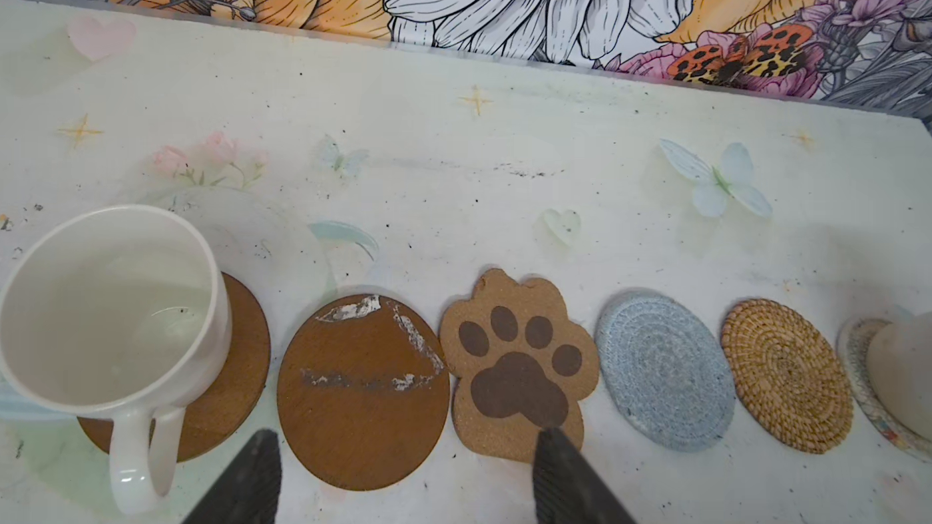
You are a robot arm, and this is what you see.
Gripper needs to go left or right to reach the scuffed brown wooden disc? left
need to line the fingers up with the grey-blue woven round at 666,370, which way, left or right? right
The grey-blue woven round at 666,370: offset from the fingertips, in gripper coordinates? right 187 mm, down 163 mm and forward 179 mm
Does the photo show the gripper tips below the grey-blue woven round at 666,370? yes
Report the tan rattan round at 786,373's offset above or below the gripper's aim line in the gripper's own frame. down 181 mm
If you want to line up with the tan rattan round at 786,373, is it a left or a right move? right
